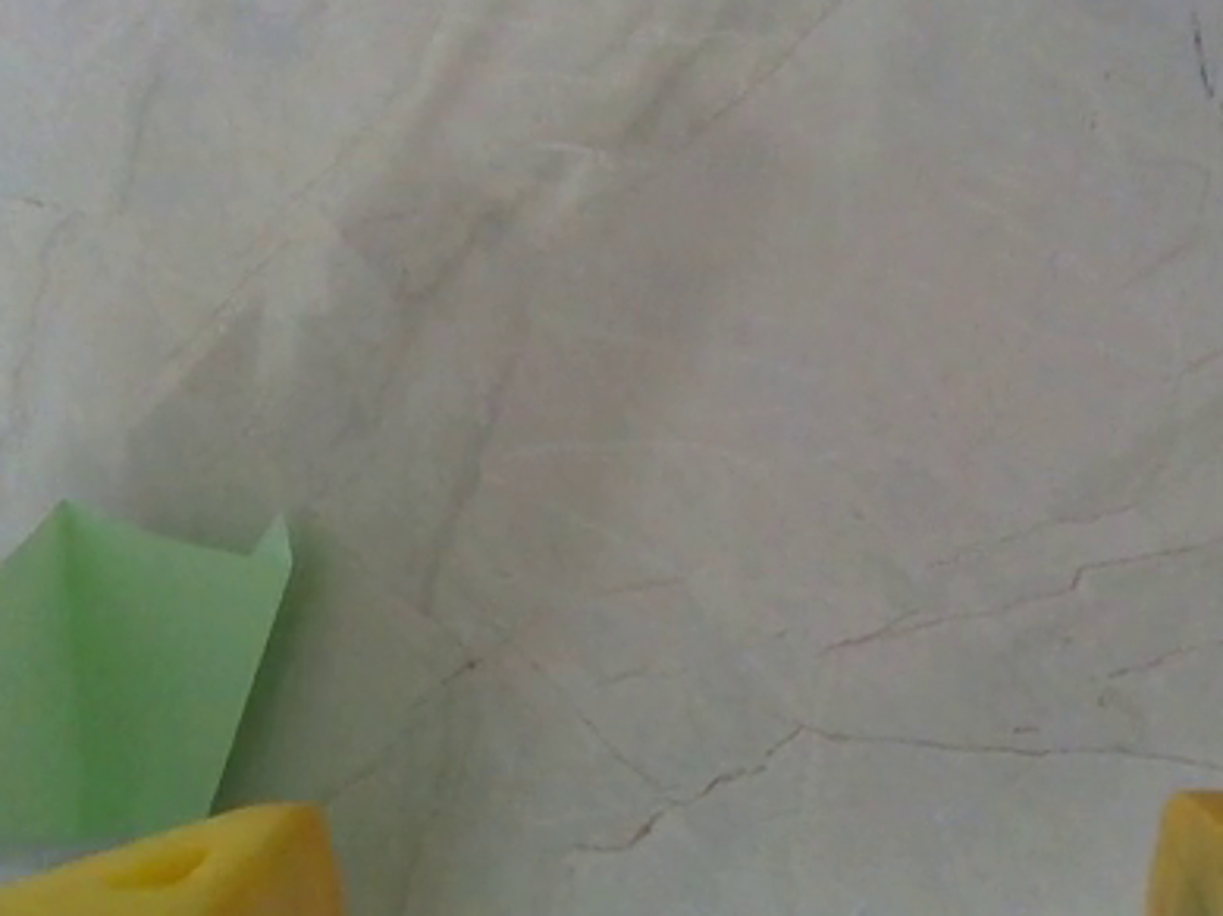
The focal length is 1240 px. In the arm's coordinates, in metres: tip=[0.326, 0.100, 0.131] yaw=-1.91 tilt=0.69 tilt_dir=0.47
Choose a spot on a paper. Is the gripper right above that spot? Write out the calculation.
Paper: pixel (76, 697)
Spot straight below the gripper: (1124, 613)
Error right in the image ~ -0.272 m
Error up in the image ~ -0.043 m
Image right, in the arm's axes = (cos(yaw), sin(yaw)) = (cos(-1.91), sin(-1.91)) = (-0.333, -0.943)
Image up, in the arm's axes = (-sin(yaw), cos(yaw)) = (0.943, -0.333)
Move = error right * image right + error up * image up = -0.272 * (-0.333, -0.943) + (-0.043) * (0.943, -0.333) = (0.050, 0.271) m
Target = tip + move = (0.326, 0.100) + (0.050, 0.271) = (0.376, 0.371) m
Distance to move = sqrt(0.050**2 + 0.271**2) = 0.276 m
Lined up (within 0.02 m)? 0.276 >= 0.02, so no
